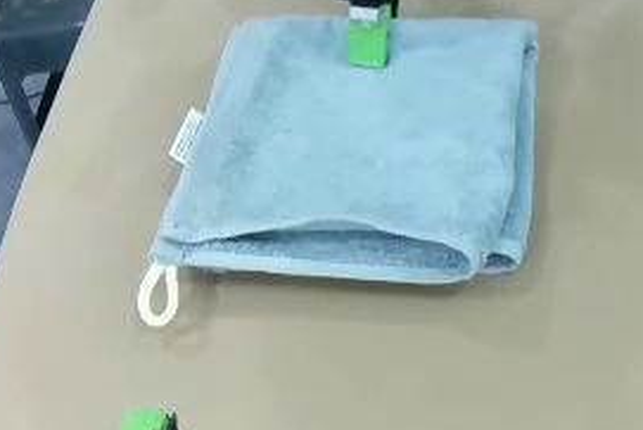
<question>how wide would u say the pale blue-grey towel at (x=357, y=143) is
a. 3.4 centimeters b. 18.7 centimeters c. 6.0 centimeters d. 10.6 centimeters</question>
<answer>b</answer>
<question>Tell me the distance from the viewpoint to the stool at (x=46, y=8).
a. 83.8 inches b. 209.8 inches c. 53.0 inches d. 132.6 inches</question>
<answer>c</answer>
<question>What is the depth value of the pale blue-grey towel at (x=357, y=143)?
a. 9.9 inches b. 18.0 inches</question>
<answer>b</answer>
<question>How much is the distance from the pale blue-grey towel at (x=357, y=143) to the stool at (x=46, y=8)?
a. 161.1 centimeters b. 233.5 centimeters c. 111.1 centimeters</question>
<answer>c</answer>
